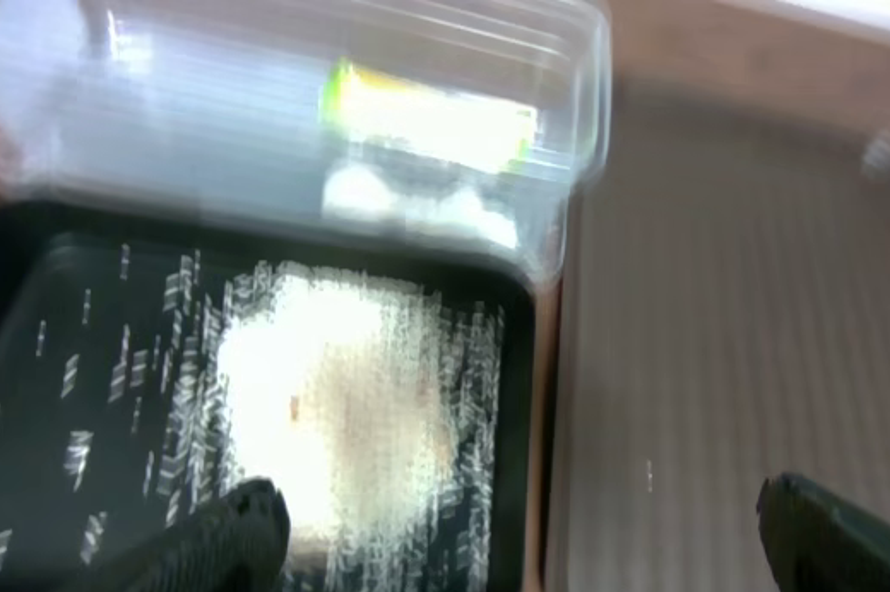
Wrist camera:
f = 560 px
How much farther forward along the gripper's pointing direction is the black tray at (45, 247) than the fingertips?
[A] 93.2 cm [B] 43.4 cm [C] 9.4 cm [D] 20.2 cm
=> D
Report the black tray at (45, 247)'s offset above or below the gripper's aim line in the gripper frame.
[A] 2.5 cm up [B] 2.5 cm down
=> B
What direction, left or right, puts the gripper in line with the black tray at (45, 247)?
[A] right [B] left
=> B
